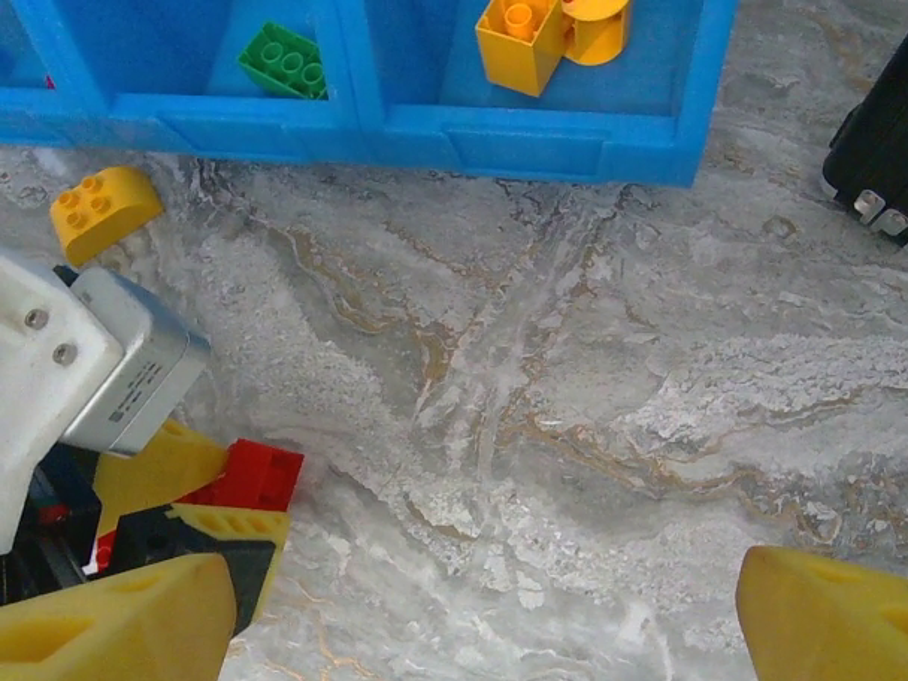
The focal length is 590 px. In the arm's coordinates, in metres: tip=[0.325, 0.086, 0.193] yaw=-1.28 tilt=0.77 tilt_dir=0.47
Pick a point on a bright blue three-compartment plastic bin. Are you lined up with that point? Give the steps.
Bright blue three-compartment plastic bin: pixel (523, 142)
Where the gripper would land if lowered vertically: (554, 556)
Error right in the image ≈ -0.001 m
Error up in the image ≈ 0.176 m
Image right, in the arm's axes = (cos(yaw), sin(yaw)) = (cos(-1.28), sin(-1.28)) = (0.287, -0.958)
Image up, in the arm's axes = (-sin(yaw), cos(yaw)) = (0.958, 0.287)
Move = error right × image right + error up × image up = -0.001 × (0.287, -0.958) + 0.176 × (0.958, 0.287) = (0.168, 0.051) m
New position = tip + move = (0.325, 0.086) + (0.168, 0.051) = (0.493, 0.137) m
Length of the move = √(0.168² + 0.051²) = 0.176 m
Lined up (within 0.02 m)? 0.176 ≥ 0.02, so no
